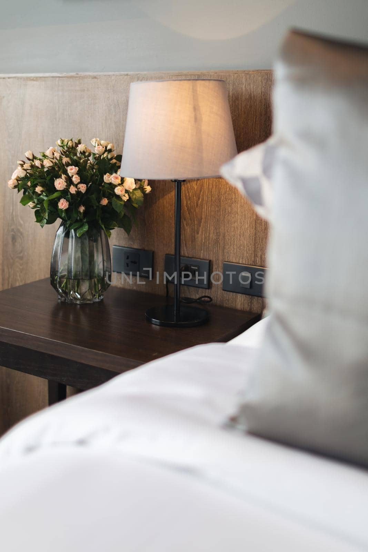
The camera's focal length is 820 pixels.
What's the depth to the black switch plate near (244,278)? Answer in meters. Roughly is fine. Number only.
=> 1.93
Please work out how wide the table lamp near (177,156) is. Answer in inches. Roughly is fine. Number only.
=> 9
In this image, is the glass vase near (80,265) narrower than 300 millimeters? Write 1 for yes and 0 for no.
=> 1
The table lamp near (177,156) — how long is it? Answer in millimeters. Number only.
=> 513
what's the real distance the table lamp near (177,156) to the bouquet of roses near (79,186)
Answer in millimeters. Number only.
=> 273
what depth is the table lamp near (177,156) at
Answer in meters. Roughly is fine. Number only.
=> 1.70
